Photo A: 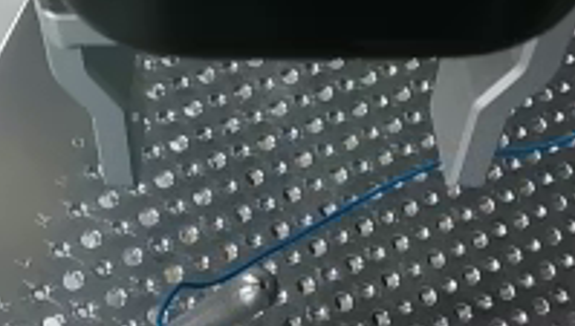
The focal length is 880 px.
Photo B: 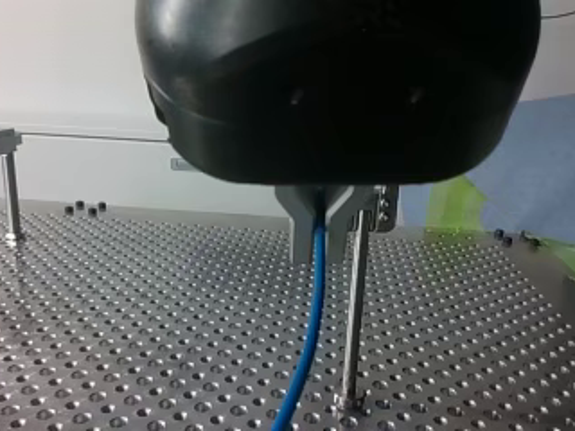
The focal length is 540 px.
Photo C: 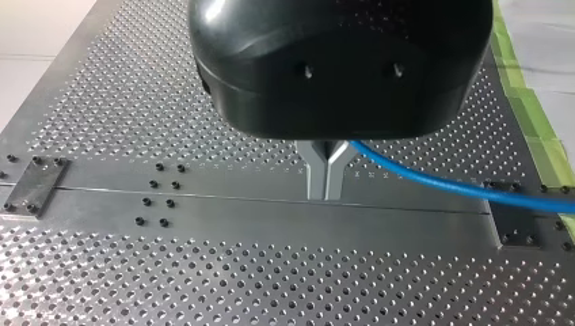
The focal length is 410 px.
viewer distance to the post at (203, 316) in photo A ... 0.27 meters
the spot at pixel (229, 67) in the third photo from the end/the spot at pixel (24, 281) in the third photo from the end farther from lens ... The spot at pixel (229, 67) in the third photo from the end
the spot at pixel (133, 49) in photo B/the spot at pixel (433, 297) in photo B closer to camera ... The spot at pixel (433, 297) in photo B
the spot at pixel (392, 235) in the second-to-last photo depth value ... 0.64 meters
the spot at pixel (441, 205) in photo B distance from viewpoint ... 0.69 meters
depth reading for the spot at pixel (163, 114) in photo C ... 0.65 meters
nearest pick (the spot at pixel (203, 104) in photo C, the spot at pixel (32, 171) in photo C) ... The spot at pixel (32, 171) in photo C
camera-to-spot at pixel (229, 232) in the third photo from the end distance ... 0.41 meters
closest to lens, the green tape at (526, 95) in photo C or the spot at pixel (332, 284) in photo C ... The spot at pixel (332, 284) in photo C
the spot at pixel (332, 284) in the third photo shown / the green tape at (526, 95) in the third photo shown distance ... 0.48 meters
